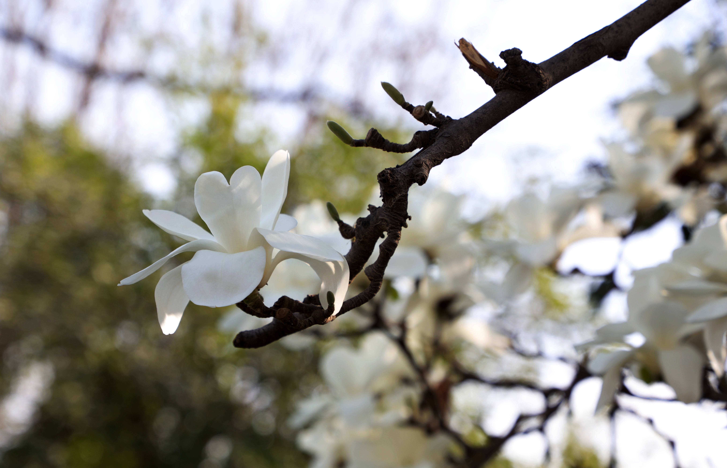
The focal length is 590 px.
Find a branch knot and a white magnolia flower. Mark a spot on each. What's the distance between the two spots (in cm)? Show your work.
Branch knot: pixel (520, 74), depth ≈ 34.7 cm
White magnolia flower: pixel (237, 244), depth ≈ 36.1 cm
Difference across the image ≈ 19.5 cm
Depth difference = 36.1 - 34.7 = 1.4 cm
Straight-line distance = √(difference across the image² + depth difference²) = √(19.5² + 1.4²) = 19.6 cm
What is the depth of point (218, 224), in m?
0.358
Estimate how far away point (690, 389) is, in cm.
49.9
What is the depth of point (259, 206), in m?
0.363
